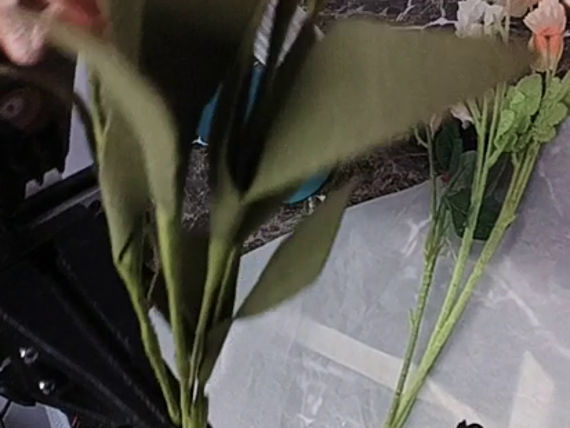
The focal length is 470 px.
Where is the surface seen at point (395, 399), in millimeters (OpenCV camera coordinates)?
(80, 135, 320)

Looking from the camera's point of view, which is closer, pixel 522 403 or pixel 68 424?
pixel 522 403

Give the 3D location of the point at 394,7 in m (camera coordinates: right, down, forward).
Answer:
(0.145, -0.277, 0.583)

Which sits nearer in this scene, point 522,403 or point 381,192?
point 522,403

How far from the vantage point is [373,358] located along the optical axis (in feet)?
1.186

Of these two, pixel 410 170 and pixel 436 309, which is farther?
pixel 410 170

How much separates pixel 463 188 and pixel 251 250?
0.799ft

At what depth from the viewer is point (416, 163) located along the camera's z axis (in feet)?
1.426

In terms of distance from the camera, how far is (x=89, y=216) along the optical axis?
15.3 centimetres

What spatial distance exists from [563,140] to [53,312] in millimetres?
380

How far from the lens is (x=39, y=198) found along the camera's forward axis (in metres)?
0.155

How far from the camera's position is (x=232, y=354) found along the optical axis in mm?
454

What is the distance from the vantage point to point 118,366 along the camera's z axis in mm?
126

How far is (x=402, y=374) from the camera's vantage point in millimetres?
327

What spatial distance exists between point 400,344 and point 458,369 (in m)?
0.054

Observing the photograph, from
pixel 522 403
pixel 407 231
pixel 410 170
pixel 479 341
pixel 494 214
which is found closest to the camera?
pixel 522 403

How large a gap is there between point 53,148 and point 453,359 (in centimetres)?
30.1

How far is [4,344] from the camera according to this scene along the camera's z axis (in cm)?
13.9

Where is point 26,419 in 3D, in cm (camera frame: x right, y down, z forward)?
(-43.5, 34.3, 66.3)

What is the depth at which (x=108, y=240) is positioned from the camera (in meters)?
0.148

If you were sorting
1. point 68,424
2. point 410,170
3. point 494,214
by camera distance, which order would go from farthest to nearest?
point 68,424 > point 410,170 > point 494,214

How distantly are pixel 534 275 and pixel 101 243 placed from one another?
0.294m
